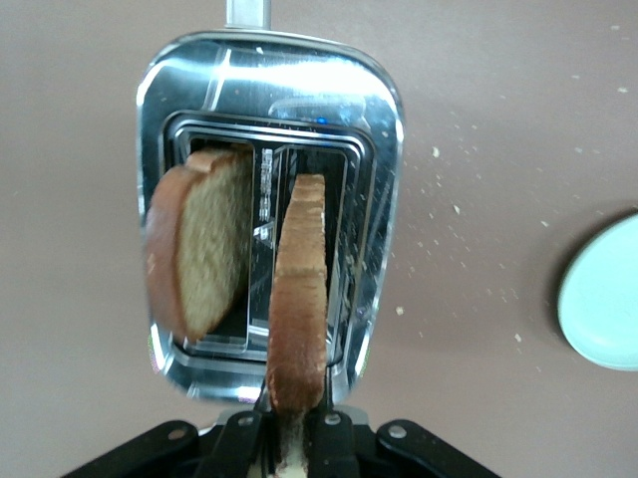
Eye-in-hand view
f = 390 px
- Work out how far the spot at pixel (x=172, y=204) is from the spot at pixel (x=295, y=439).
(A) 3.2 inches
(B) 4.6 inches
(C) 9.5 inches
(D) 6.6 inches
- B
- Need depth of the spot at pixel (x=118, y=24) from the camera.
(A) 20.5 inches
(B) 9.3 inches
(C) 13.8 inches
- C
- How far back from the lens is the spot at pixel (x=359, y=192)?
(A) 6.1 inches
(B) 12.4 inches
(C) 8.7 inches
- C
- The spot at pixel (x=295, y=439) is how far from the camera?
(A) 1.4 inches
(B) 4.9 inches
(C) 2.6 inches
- B
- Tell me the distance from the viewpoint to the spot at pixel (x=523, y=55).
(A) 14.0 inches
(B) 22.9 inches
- A
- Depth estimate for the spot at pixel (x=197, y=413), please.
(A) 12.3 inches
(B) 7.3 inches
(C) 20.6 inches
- C
